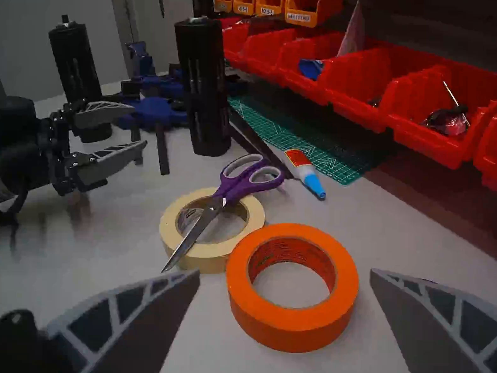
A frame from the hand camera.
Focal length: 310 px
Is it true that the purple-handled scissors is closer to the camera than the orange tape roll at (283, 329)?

No

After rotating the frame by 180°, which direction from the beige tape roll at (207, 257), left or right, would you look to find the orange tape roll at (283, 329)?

Left

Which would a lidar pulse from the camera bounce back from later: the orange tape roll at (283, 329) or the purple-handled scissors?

The purple-handled scissors

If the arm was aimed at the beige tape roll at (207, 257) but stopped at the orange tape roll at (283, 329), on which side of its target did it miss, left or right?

Right

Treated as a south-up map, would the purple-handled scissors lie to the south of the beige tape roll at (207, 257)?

Yes

